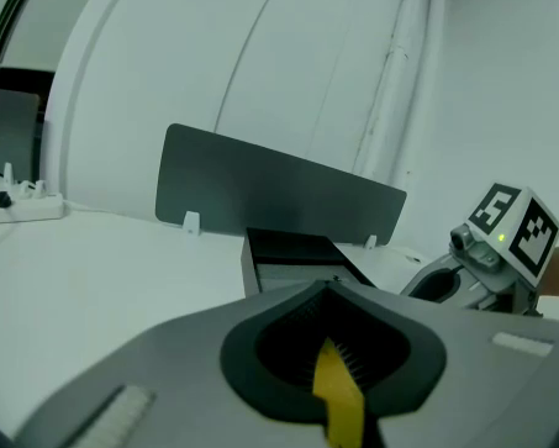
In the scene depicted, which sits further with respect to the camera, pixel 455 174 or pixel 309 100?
pixel 455 174

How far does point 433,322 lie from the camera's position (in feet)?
0.157

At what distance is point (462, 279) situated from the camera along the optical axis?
0.131 meters

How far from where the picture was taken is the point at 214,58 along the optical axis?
40.8cm

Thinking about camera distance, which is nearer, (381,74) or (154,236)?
(154,236)

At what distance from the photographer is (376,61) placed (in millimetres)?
490

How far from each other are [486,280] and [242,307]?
196 mm

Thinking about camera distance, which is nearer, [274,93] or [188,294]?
[188,294]

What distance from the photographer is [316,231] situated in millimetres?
577

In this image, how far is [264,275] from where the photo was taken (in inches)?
11.95

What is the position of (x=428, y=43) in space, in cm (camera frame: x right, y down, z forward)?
(67.3, -85.3, 43.8)

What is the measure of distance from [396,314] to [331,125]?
0.647 metres

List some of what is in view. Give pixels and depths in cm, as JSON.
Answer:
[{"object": "cabinet", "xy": [294, 252], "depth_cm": 36.7}, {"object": "grey partition panel", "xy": [275, 188], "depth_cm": 48.5}]

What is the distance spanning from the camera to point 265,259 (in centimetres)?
33.0

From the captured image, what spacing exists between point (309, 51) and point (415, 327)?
71.6cm

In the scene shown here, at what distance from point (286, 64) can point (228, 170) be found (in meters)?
0.388

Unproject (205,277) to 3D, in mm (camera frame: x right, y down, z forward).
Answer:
(-139, 100, 355)

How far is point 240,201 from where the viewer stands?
47.9cm
